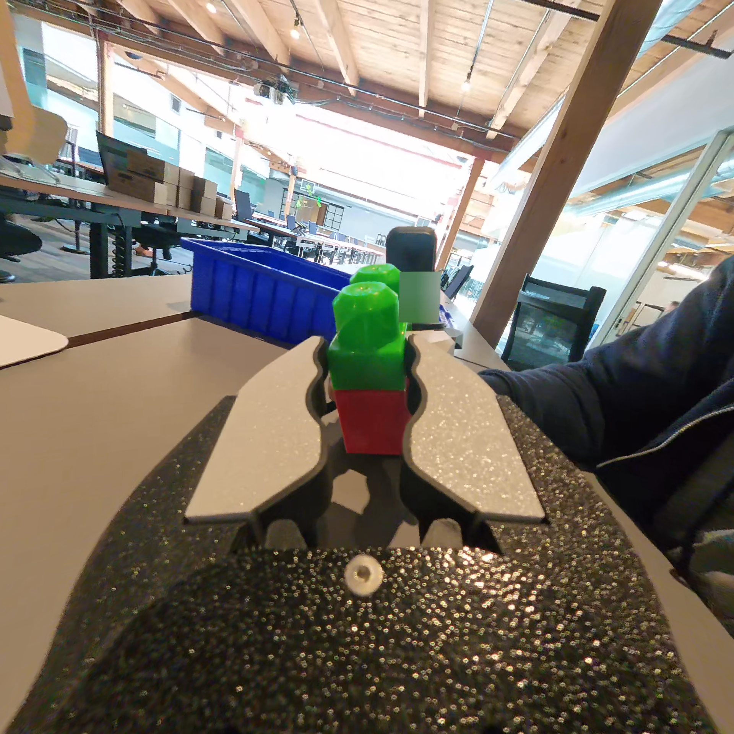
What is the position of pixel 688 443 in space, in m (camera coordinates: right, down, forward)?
(0.308, 0.073, 0.295)

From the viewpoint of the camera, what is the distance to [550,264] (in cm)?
410.8

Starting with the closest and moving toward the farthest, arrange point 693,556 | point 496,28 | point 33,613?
point 33,613
point 693,556
point 496,28

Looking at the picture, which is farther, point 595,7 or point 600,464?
point 595,7

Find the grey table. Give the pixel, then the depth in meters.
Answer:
(119, 397), 0.251 meters

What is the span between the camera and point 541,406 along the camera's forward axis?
0.365m

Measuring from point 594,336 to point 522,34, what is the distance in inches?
132.87

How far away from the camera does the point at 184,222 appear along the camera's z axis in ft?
7.011

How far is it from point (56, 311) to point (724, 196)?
5970 mm

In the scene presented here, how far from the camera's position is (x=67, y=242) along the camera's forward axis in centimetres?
331.3

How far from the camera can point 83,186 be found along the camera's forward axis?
164.1 cm

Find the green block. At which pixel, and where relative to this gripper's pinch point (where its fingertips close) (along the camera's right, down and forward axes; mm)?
[367,349], offset (1, 5, -22)

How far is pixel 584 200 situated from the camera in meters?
4.455

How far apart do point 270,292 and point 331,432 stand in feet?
0.824

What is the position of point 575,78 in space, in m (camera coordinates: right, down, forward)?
(0.981, -1.356, 1.448)

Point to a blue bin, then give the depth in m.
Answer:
(261, 294), 0.452 m

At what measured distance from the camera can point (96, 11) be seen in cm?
482.9

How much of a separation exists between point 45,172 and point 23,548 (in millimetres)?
2058

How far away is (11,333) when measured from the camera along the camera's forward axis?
28.0 cm
